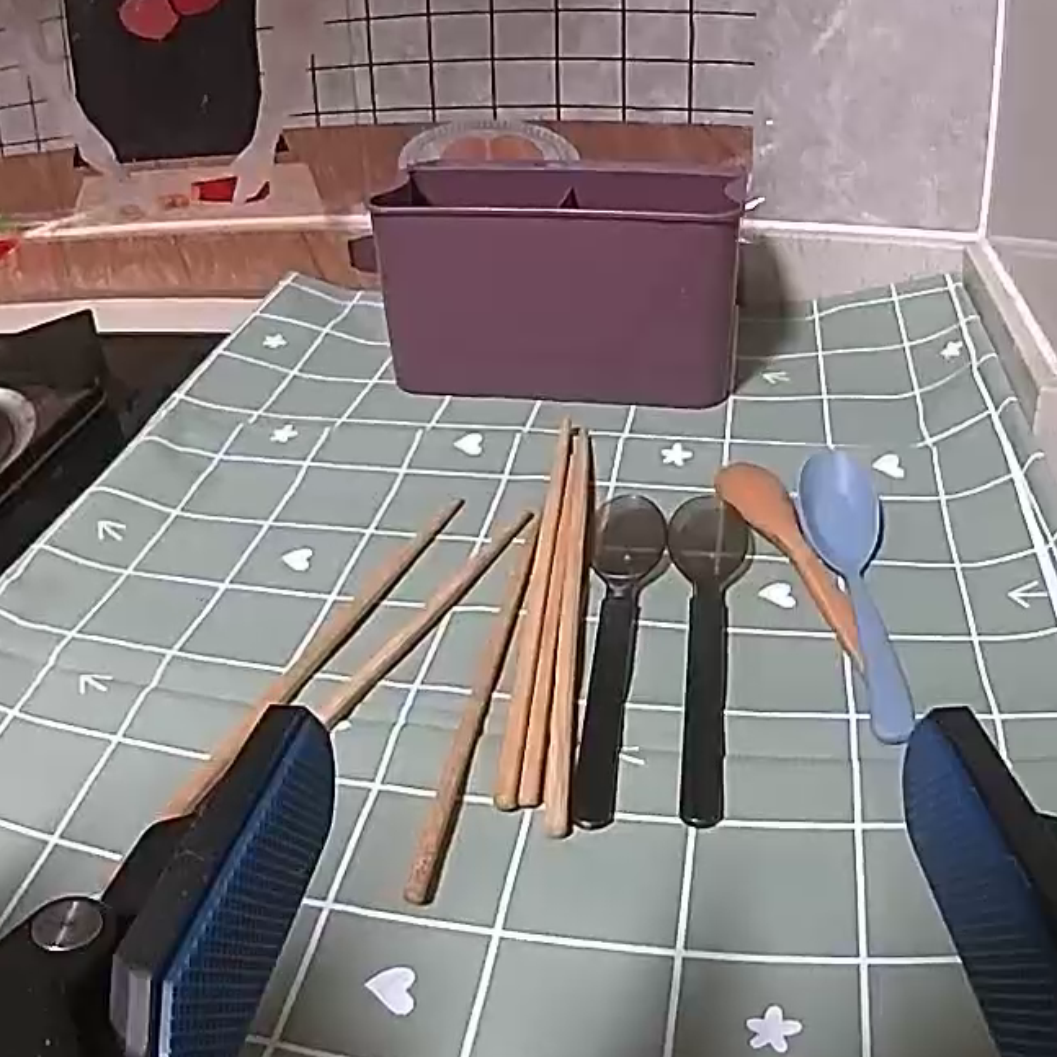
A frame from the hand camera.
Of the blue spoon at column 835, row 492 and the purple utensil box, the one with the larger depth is the purple utensil box.
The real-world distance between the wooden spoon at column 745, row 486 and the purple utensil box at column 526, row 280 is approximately 15.3cm.
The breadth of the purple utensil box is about 18.3cm.
